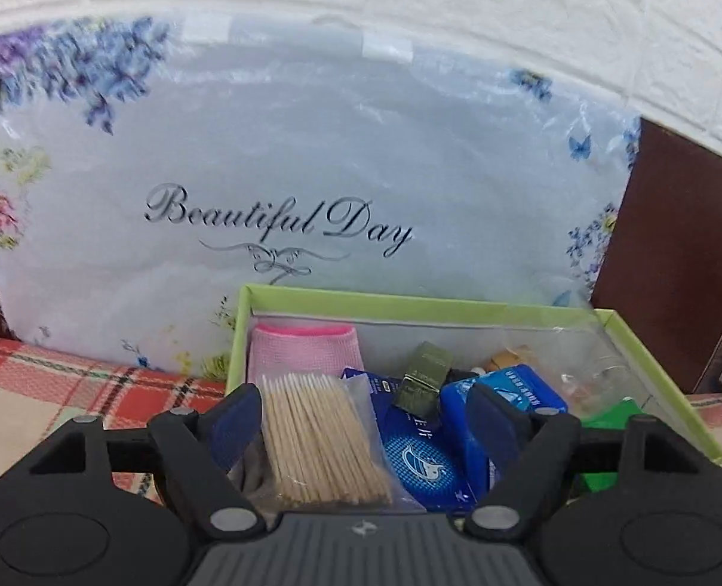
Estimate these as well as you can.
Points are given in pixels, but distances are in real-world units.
### What distance is there between point x=161, y=110 and point x=65, y=453? A rough figure will do. Write numbers in words.
Twenty-two centimetres

### Depth of point x=161, y=110 from the viewer? A rough figure will do. Write numbers in words.
Twenty-three centimetres

### What's the distance to point x=312, y=59 from the camera position? A rough figure will do. Write numbers in words.
Twenty-three centimetres

### Which has the larger depth value, point x=65, y=453 or point x=123, y=416?
Point x=123, y=416

### Is point x=294, y=431 less than 10 centimetres out from the lens?
Nope

### Taking depth into account, what's the distance between point x=294, y=431 and point x=694, y=65? A rough figure will do. Write numbers in words.
Thirty-nine centimetres

### Tell me how far into the scene point x=694, y=65 sits, measured from the camera. A rough figure will do. Write numbers in words.
Twenty-five centimetres

### Is point x=673, y=419 less than 10 centimetres out from the lens?
Nope

